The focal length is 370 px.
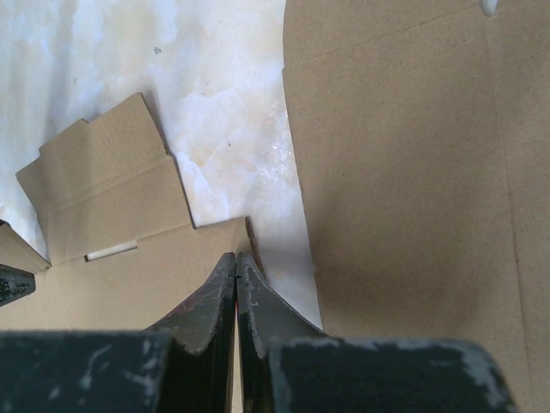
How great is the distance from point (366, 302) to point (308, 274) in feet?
0.075

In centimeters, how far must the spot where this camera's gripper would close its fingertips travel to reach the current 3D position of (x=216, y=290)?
4.7

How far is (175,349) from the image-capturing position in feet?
0.120

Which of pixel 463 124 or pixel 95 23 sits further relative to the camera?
pixel 95 23

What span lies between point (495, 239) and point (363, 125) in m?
0.051

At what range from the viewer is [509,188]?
0.107 meters

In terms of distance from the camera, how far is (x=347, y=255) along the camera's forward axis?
0.437ft

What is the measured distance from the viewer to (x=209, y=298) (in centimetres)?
9.5

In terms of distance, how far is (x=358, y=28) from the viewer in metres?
0.120

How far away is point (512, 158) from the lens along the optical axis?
0.105 meters

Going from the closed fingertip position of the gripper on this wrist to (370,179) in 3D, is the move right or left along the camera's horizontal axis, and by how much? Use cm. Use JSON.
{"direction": "right", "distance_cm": 4.6}

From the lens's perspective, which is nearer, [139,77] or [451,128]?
[451,128]

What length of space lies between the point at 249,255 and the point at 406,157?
65mm

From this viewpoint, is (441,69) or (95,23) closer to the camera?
(441,69)

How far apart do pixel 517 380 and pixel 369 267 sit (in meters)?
0.052

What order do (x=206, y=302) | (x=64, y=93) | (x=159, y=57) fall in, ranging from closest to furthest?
1. (x=206, y=302)
2. (x=159, y=57)
3. (x=64, y=93)

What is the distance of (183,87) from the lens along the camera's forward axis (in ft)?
0.519

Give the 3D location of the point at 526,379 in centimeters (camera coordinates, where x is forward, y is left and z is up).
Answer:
(11.2, -7.3, -5.0)

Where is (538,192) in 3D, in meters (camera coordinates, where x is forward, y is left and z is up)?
(0.104, -0.070, 0.004)

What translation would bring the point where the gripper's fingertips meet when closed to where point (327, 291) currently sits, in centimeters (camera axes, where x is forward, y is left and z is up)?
(-0.9, -3.4, -1.0)

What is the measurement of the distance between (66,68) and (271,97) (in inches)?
5.19

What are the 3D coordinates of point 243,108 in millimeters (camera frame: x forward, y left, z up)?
(146, 13, 38)

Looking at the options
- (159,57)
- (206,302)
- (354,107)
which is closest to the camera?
(206,302)

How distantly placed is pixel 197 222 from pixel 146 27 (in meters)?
0.091

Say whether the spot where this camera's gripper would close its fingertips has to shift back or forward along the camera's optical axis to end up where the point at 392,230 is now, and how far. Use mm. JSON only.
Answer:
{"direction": "back", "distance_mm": 24}

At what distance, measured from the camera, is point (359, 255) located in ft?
0.429

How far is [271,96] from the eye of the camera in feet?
0.456
